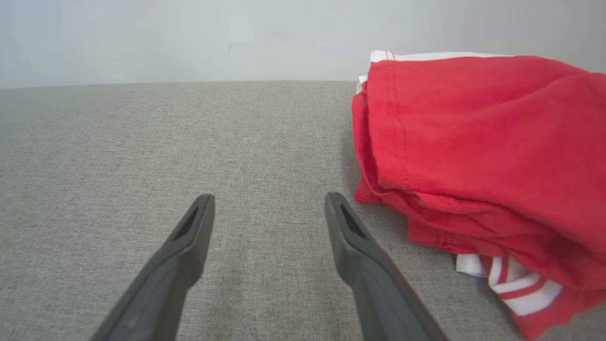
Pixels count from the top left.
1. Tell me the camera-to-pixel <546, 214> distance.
About 11.6 cm.
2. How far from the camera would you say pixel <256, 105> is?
About 28.7 cm.
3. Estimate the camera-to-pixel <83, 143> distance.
About 22.2 cm.
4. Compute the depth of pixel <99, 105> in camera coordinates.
About 27.8 cm.
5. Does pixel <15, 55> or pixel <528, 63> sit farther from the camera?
Pixel <15, 55>.
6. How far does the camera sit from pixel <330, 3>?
About 44.8 cm.
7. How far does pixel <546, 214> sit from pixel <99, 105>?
About 36.2 cm.
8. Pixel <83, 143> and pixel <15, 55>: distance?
About 46.5 cm.
